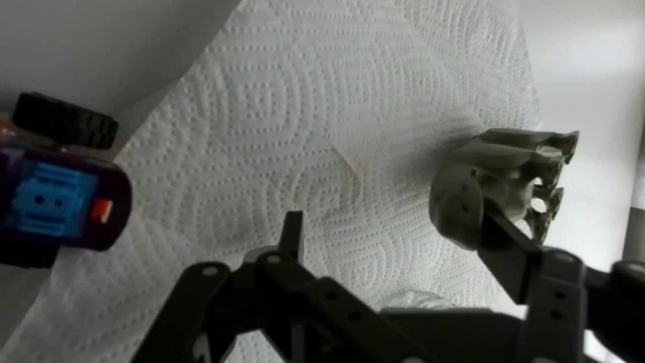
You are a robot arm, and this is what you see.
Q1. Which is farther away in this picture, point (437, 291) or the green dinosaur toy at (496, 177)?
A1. point (437, 291)

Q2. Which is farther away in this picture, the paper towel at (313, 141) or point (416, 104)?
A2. point (416, 104)

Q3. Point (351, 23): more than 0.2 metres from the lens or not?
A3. no

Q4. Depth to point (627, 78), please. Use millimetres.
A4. 339 millimetres

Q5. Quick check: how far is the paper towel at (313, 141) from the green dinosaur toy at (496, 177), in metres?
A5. 0.086 metres

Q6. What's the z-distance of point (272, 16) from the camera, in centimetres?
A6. 14.1 centimetres

